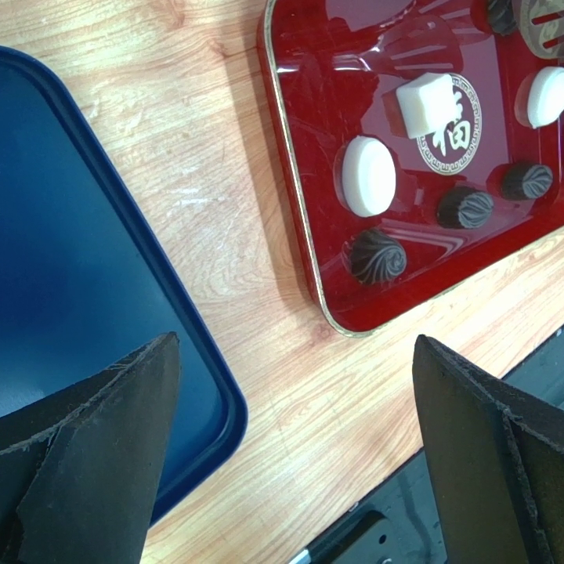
- If I flick the white cube located at (x=425, y=96) sideways toward whichever left-or-right border of the image is farthest, does it go right or left?
= left
- If the centre marker had to be moved to sit on the white cube located at (x=425, y=96), should the marker go left or right?
= right
